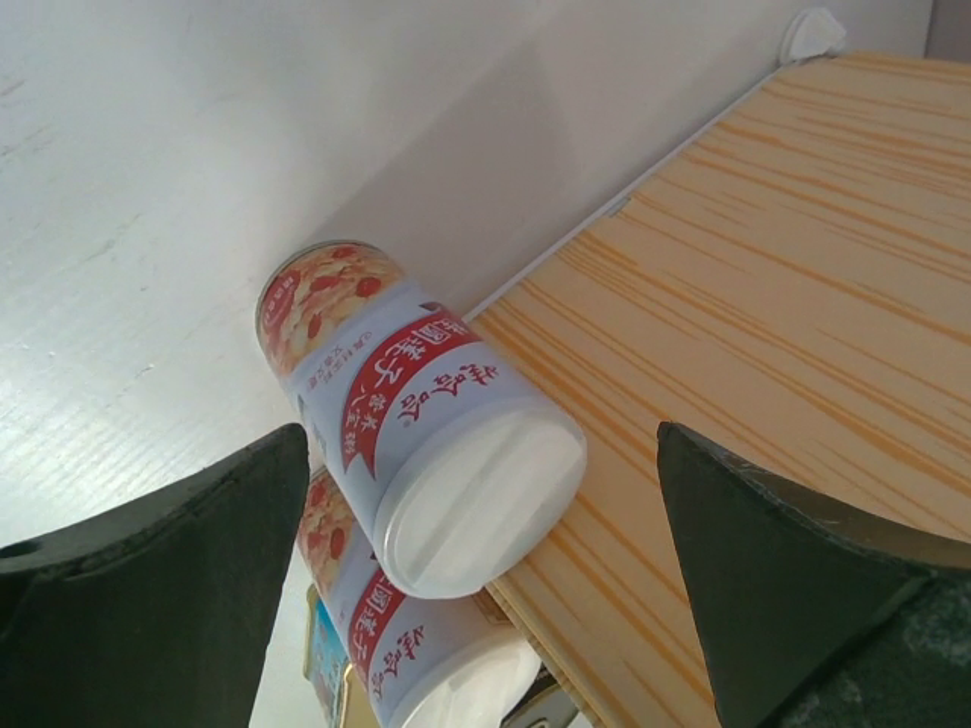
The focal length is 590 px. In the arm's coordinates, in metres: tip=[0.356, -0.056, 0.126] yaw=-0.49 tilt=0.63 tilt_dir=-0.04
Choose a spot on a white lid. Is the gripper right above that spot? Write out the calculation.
White lid: pixel (480, 493)
Spot straight below the gripper: (481, 438)
Offset right in the image ≈ -0.002 m
Offset up in the image ≈ -0.015 m
Image right, in the arm's axes = (cos(yaw), sin(yaw)) = (cos(-0.49), sin(-0.49)) = (0.882, -0.471)
Image up, in the arm's axes = (-sin(yaw), cos(yaw)) = (0.471, 0.882)
Move = offset right × image right + offset up × image up = -0.002 × (0.882, -0.471) + (-0.015) × (0.471, 0.882) = (-0.009, -0.012) m
Target = tip + move = (0.356, -0.056) + (-0.009, -0.012) = (0.347, -0.068) m
Distance to move = √((-0.009)² + (-0.012)²) = 0.015 m
Lined up (within 0.02 m)? 0.015 < 0.02, so yes
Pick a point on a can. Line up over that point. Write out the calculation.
Can: pixel (452, 458)
Spot straight below the gripper: (481, 438)
Offset right in the image ≈ -0.008 m
Offset up in the image ≈ -0.001 m
Image right, in the arm's axes = (cos(yaw), sin(yaw)) = (cos(-0.49), sin(-0.49)) = (0.882, -0.471)
Image up, in the arm's axes = (-sin(yaw), cos(yaw)) = (0.471, 0.882)
Move = offset right × image right + offset up × image up = -0.008 × (0.882, -0.471) + (-0.001) × (0.471, 0.882) = (-0.008, 0.003) m
Target = tip + move = (0.356, -0.056) + (-0.008, 0.003) = (0.348, -0.053) m
Distance to move = √((-0.008)² + 0.003²) = 0.009 m
Lined up before the move (within 0.02 m)? 0.009 < 0.02, so yes
